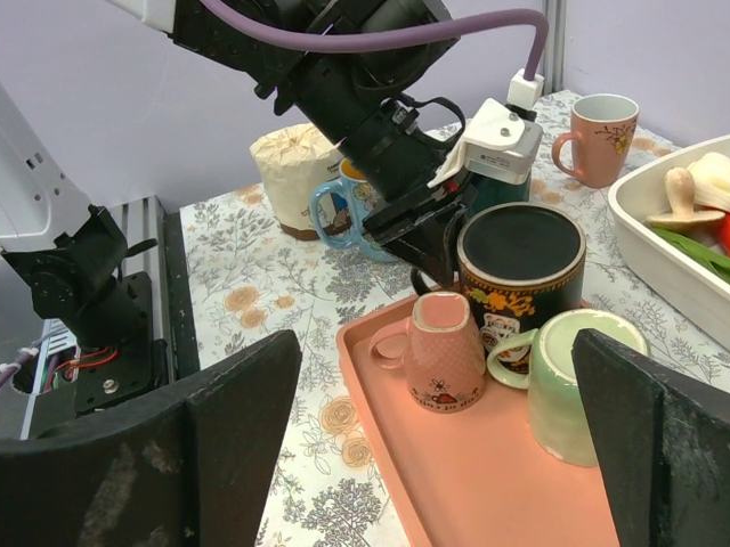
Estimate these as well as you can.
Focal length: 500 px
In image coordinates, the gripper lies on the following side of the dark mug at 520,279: left.
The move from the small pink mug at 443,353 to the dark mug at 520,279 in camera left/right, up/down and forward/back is 5.7 cm right, 5.6 cm up and 0.7 cm back.
